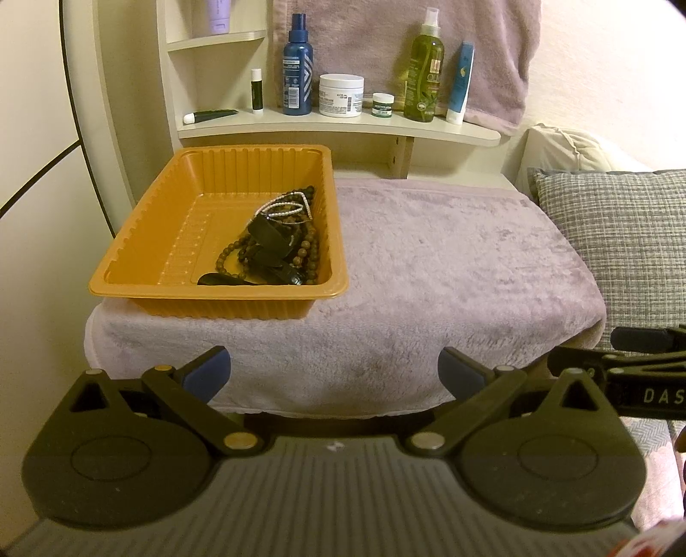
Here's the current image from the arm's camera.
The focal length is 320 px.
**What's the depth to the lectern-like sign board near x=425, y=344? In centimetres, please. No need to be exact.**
no lectern-like sign board in this image

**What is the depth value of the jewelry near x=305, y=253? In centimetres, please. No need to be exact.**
29

